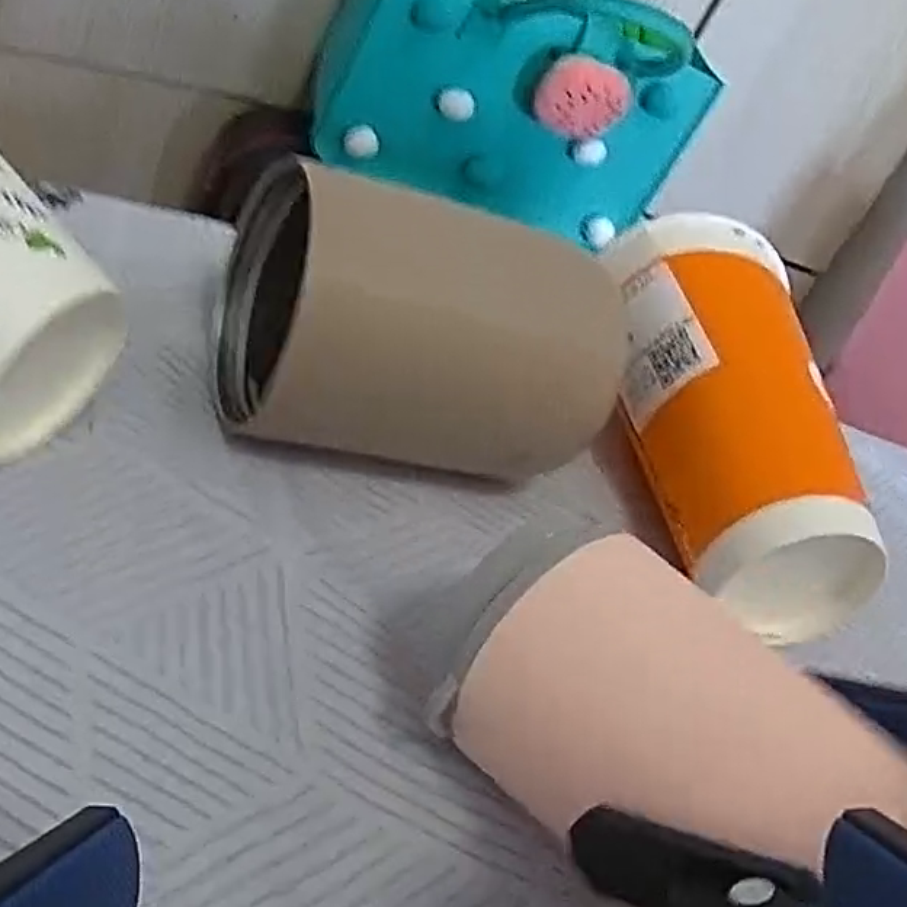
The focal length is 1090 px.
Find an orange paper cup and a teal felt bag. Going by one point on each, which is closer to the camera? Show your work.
Orange paper cup: pixel (737, 438), depth ≈ 31.7 cm
Teal felt bag: pixel (487, 77), depth ≈ 76.1 cm
Comparison: 31.7 < 76.1
Closer to the camera: orange paper cup
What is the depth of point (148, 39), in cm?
84.3
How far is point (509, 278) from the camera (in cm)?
28.3
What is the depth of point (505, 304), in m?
0.280
